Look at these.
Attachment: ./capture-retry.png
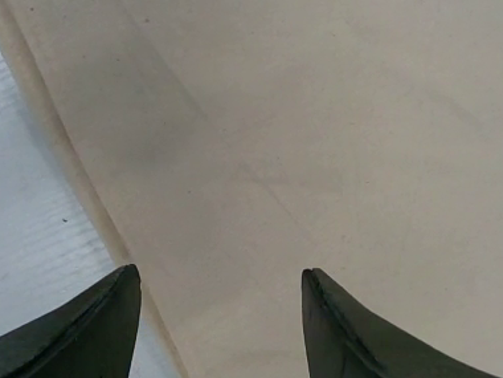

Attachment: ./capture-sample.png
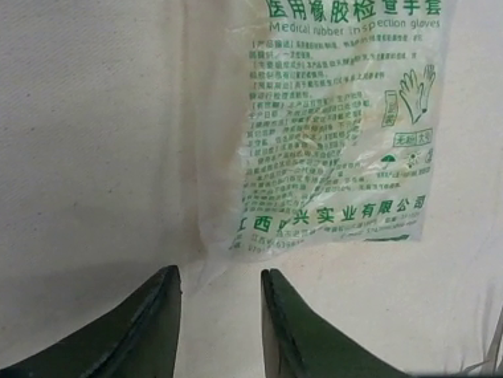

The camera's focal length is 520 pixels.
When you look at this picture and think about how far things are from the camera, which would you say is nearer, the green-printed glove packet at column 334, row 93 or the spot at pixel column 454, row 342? the green-printed glove packet at column 334, row 93
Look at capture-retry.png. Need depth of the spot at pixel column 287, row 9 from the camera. ~221 mm
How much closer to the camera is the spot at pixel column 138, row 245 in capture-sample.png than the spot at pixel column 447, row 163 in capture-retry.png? 114 mm
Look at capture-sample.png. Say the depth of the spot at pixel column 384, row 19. ~149 mm
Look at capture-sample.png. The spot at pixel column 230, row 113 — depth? ~139 mm
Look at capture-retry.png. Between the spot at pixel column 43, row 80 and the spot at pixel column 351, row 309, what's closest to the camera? the spot at pixel column 351, row 309
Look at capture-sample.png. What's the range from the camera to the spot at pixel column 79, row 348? ~85 mm
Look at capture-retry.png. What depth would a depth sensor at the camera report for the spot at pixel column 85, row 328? ~96 mm
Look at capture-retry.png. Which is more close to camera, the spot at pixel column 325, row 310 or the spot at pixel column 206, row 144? the spot at pixel column 325, row 310
